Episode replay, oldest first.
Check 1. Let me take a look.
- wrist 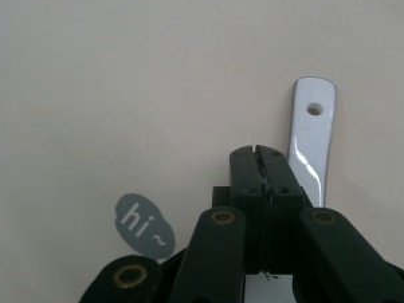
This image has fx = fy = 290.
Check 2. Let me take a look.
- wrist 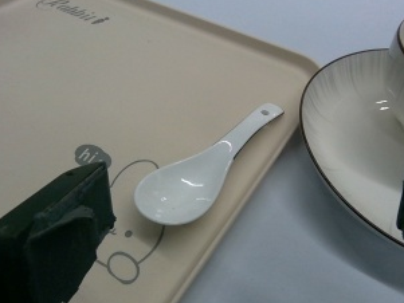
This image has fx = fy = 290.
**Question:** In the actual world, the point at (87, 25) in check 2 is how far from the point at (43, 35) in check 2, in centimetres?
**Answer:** roughly 4.6 centimetres

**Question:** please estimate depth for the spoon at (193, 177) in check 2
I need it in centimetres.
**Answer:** It's roughly 18.8 centimetres from the lens.

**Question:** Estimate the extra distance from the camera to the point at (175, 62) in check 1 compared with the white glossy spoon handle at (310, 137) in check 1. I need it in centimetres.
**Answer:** Depth difference is 2.5 centimetres.

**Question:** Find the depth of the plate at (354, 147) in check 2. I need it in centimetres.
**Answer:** About 20.1 centimetres.

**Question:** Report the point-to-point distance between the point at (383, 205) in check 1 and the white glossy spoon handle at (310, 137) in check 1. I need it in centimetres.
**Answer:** I'd say 3.9 centimetres.

